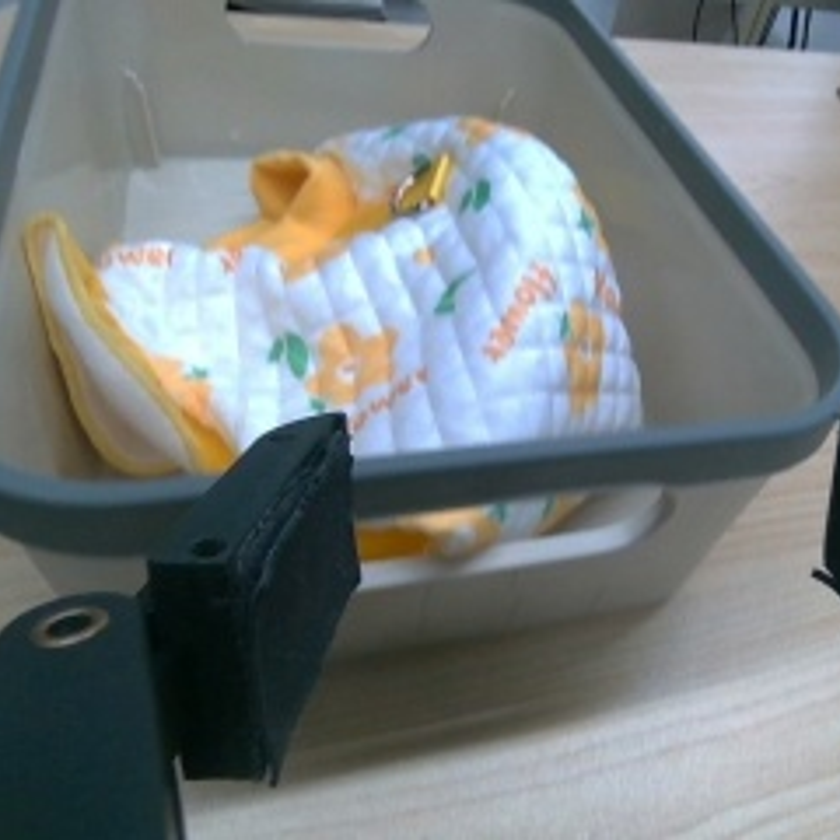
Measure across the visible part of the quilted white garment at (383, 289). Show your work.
Physical size ≈ 14.3 cm
Edge pixels: (52, 326), (612, 265)
Apparent size = √((612 − 52)² + (326 − 265)²) = 563 px
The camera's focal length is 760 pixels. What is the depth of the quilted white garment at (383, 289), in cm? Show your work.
Depth = focal length × physical size / apparent size = 760 × 14.3 / 563 = 19.3 cm
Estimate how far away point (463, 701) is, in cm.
19.8
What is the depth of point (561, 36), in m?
0.316
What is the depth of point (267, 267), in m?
0.218
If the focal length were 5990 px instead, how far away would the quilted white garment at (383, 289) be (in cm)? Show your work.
Depth = focal length × physical size / apparent size = 5990 × 14.3 / 563 = 152.1 cm
